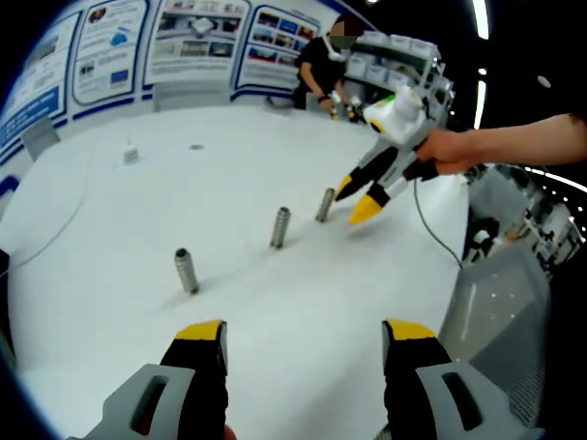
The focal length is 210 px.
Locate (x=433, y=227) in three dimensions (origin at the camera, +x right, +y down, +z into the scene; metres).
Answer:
(0.336, 0.016, 0.411)

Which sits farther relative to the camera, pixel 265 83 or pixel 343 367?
pixel 265 83

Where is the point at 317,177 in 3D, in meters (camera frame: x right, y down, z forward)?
(0.053, -0.095, 0.450)

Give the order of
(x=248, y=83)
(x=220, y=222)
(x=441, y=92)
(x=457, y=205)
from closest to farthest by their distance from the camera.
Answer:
(x=220, y=222), (x=457, y=205), (x=248, y=83), (x=441, y=92)

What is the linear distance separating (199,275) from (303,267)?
122 millimetres

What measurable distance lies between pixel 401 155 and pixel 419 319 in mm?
222

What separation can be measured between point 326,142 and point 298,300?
0.637 m

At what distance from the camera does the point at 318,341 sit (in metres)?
0.173

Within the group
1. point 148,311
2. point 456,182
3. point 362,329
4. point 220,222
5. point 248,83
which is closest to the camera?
point 148,311

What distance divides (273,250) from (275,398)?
172 millimetres

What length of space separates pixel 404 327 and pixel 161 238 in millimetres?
267

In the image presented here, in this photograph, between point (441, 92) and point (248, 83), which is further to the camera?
point (441, 92)

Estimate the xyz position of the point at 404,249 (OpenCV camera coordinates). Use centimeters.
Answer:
(19.2, 5.1, 31.6)

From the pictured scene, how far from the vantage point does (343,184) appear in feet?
1.036

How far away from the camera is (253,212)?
1.000ft

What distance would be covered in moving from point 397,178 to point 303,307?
20.1 cm

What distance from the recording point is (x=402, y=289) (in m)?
0.246

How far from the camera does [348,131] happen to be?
1.045 metres

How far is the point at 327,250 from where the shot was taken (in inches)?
10.82

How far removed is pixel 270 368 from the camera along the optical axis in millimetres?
144

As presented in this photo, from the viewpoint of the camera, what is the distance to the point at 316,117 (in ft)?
3.776

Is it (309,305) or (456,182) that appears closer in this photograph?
(309,305)

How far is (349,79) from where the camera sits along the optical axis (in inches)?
89.20
